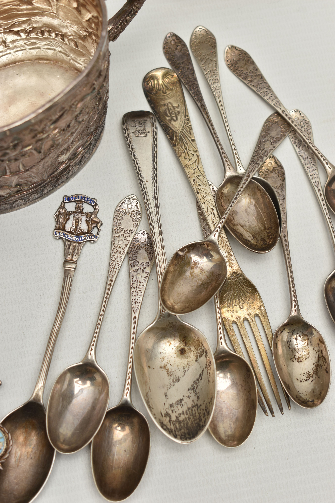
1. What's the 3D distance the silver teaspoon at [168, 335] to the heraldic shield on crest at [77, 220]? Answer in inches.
2.5 inches
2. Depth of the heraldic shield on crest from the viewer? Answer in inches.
8.2 inches
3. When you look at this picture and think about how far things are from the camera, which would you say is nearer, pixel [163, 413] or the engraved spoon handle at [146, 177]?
pixel [163, 413]
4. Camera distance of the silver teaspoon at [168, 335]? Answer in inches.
7.8 inches
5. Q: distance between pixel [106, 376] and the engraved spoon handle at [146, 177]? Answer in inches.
3.5 inches
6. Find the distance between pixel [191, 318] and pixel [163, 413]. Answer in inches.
1.6 inches
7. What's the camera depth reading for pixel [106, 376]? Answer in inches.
7.5 inches
